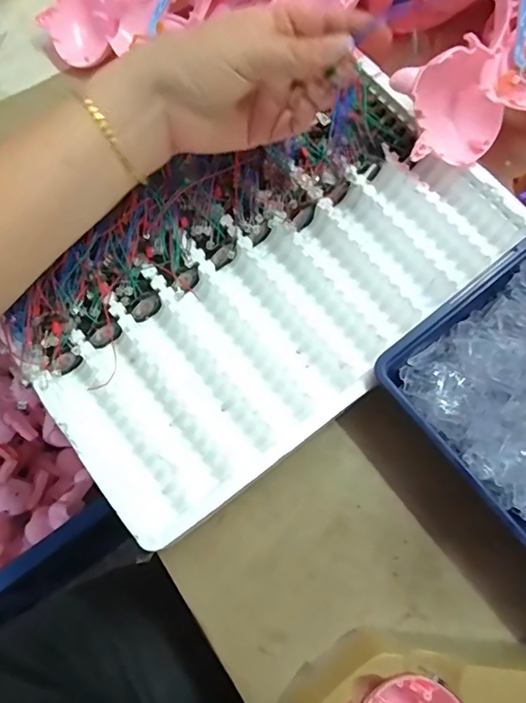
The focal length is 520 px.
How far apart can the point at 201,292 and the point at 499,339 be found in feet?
0.668

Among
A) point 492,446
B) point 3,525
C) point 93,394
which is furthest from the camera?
point 3,525

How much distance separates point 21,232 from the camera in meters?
0.275

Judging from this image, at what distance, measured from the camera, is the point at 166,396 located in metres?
0.354

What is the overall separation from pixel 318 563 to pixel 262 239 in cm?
23.7

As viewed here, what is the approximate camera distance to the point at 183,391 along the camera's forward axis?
35.5 cm

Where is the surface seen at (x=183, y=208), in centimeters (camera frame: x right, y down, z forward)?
(-5.6, -9.9, 36.6)

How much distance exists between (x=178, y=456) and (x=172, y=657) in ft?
0.524

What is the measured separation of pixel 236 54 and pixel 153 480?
25.6 centimetres

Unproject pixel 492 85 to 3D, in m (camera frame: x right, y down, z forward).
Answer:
(0.164, -0.190, 0.384)

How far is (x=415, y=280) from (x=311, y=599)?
0.239 metres

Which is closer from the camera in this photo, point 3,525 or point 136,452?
point 136,452

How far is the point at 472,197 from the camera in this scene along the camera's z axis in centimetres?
40.0

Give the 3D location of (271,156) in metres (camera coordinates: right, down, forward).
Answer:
(0.006, -0.139, 0.378)

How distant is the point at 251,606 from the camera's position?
0.331 m

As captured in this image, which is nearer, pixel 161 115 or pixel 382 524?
pixel 161 115

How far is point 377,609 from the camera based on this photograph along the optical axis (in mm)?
333

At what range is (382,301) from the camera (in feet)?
1.258

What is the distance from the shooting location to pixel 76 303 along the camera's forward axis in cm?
34.2

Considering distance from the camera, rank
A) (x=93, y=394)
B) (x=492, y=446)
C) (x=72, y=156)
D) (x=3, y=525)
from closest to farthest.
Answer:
(x=72, y=156) < (x=492, y=446) < (x=93, y=394) < (x=3, y=525)

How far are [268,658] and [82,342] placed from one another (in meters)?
0.239

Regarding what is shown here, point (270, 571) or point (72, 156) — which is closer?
point (72, 156)

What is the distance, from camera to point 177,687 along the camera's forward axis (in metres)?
0.361
